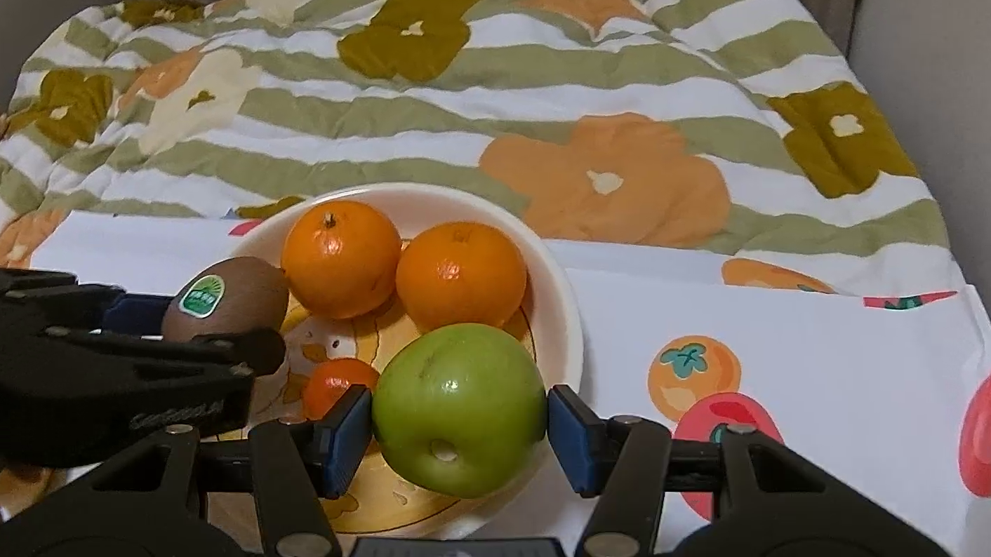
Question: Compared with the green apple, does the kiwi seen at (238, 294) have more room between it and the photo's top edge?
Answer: no

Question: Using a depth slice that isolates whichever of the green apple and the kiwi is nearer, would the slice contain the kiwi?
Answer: no

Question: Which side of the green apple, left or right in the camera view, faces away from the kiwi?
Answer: right

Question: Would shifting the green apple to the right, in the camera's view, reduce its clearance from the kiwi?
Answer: no

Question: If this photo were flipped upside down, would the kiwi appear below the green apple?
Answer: yes

